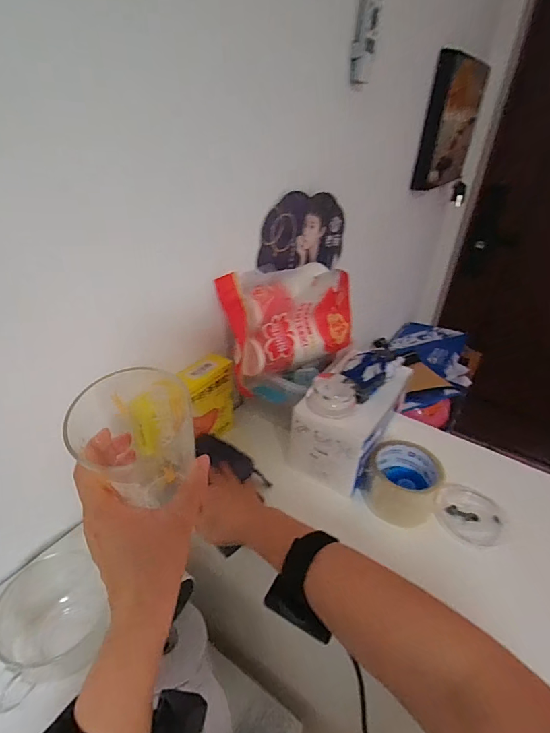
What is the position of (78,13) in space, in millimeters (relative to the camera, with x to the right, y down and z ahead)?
(-329, -590, 672)

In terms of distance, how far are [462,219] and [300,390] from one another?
4.460ft

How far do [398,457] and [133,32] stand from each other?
2.801ft

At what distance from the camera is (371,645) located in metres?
0.291

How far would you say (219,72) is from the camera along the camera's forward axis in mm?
796

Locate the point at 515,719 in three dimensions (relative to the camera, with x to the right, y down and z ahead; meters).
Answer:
(0.130, 0.190, 0.216)

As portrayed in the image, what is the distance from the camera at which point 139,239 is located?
0.876m

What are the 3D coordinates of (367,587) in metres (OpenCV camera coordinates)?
(0.070, 0.167, 0.305)

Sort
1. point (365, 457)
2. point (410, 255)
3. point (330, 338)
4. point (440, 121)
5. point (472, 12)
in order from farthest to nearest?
point (410, 255) > point (472, 12) > point (440, 121) > point (330, 338) > point (365, 457)

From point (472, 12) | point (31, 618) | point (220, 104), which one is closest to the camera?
point (31, 618)

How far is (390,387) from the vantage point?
0.560m

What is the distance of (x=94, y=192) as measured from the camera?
2.633 ft

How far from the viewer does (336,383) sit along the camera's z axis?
1.924 feet

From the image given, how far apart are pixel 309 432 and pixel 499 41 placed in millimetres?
1590

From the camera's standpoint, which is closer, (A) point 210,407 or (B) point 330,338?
(A) point 210,407

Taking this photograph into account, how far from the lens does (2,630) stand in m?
0.374

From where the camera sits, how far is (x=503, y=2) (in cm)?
128.8

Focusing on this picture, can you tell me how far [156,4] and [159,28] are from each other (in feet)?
0.108

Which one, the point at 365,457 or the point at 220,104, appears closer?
the point at 365,457

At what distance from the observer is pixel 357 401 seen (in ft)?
1.755

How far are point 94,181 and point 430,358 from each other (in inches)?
42.06

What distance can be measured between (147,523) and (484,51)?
1805 millimetres

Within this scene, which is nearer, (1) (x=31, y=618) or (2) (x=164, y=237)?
(1) (x=31, y=618)
